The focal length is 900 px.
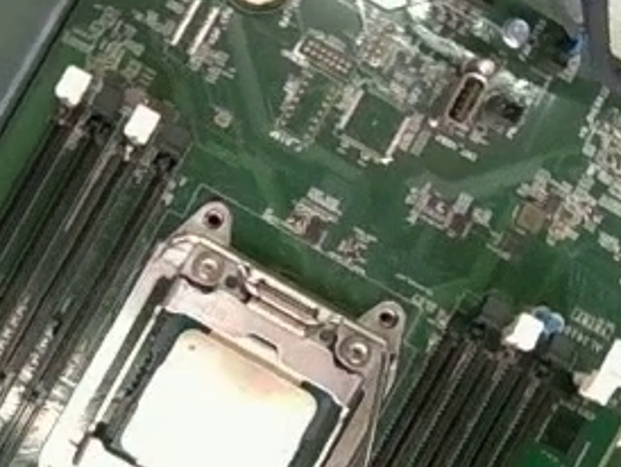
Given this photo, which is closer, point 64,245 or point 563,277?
point 64,245

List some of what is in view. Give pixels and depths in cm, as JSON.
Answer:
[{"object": "cpu cover", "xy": [270, 307], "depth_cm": 24.6}]

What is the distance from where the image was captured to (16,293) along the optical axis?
0.240m

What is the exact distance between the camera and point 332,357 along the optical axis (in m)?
0.248

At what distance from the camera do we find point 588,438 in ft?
0.787

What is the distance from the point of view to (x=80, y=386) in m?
0.244

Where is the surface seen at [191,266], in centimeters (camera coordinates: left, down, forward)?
(3.3, 0.9, 24.3)

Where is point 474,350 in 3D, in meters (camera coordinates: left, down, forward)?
(-0.044, 0.032, 0.257)

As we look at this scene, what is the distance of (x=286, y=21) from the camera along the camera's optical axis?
0.251 meters

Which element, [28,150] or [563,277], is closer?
[28,150]

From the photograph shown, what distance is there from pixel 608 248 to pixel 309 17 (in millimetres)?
107

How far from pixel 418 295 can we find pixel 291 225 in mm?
41

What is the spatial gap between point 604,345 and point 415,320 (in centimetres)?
5.4

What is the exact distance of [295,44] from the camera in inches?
9.89

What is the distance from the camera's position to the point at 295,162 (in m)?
0.252

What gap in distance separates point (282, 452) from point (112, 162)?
9.1 centimetres

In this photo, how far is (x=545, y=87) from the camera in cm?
26.2

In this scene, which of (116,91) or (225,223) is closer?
(116,91)
